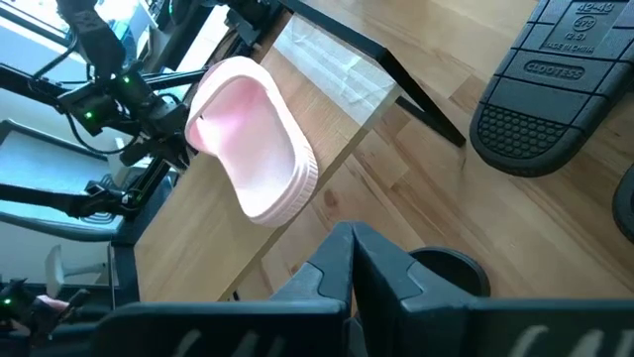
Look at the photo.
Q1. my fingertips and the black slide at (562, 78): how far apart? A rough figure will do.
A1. Approximately 0.24 meters.

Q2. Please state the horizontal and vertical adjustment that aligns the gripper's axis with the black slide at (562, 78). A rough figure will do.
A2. Right: 0.17 meters and up: 0.04 meters.

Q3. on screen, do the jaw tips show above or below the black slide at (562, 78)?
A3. Below.

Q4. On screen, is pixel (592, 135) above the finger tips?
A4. Yes.

